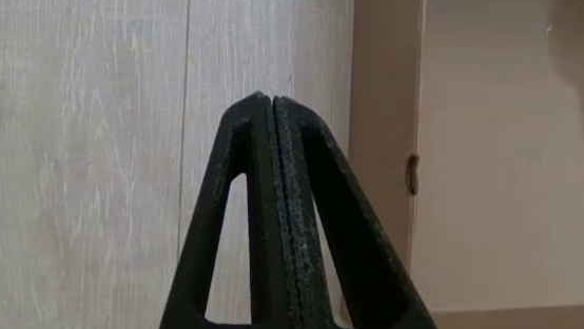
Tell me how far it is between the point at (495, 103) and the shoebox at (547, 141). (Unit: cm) 6.4 cm
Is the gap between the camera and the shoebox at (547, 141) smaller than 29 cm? no
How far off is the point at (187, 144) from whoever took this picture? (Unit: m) 0.580 m
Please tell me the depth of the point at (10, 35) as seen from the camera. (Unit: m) 0.525 m
